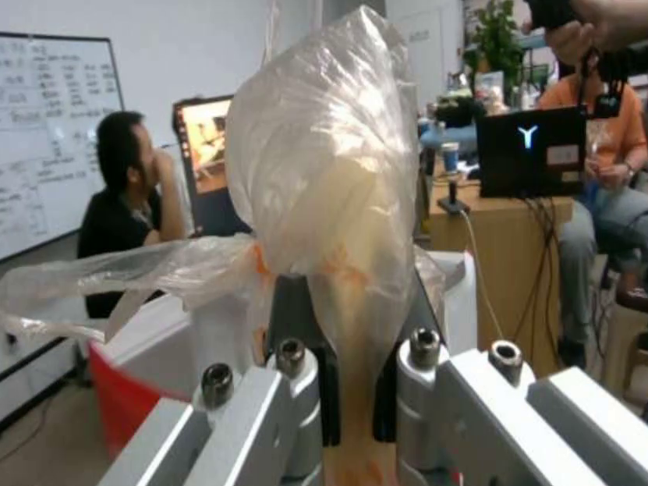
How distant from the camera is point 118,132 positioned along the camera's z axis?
1437mm

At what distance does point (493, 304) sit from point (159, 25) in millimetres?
2879

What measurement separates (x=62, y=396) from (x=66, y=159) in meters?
1.148

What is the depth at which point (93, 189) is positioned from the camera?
2.403 m

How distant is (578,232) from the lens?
168.6 cm

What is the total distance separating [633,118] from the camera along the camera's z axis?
176.6cm

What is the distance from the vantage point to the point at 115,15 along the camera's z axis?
2.610 metres

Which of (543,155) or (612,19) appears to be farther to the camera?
(543,155)

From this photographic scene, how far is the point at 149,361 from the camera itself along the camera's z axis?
35.6cm

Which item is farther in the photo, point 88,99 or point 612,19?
point 88,99

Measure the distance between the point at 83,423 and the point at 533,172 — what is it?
97.37 inches

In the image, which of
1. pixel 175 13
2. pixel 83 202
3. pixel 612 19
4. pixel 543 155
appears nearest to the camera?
pixel 612 19

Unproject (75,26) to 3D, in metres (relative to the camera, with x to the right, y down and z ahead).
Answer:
(-1.616, -1.054, 2.350)

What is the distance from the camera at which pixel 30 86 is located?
2063 mm

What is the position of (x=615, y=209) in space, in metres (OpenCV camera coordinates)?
(1.395, -0.121, 1.848)

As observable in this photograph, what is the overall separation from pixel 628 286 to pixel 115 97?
2.924m

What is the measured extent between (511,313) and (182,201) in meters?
1.344

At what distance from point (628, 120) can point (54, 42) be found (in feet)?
10.159

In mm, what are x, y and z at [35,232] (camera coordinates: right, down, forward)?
(-1667, -47, 2098)

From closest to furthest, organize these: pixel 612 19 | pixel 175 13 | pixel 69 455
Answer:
pixel 612 19 → pixel 69 455 → pixel 175 13

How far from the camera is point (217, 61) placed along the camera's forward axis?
11.742 feet

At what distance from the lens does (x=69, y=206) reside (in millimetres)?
2269

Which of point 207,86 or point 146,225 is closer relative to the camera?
point 146,225
